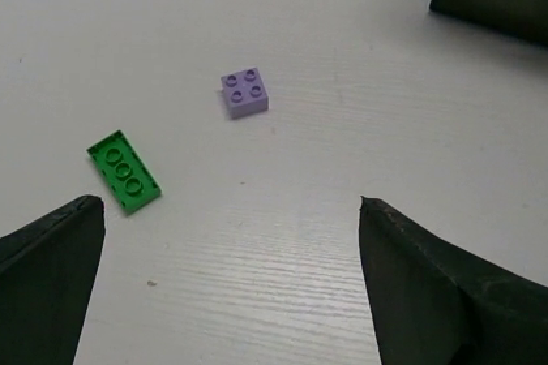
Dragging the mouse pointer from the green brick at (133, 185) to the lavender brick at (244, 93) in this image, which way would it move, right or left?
right
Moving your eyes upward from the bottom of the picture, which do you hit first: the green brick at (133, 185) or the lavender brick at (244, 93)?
the green brick
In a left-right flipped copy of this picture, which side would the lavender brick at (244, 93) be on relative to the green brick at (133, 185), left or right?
left
